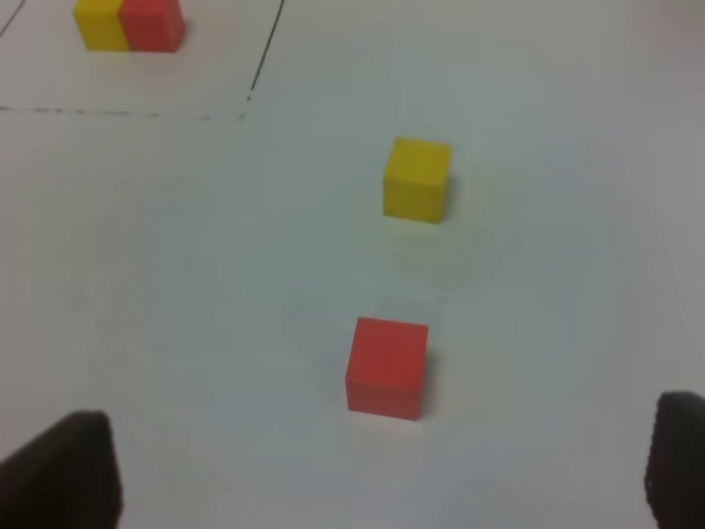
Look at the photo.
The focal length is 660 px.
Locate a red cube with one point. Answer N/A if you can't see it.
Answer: x=386, y=367
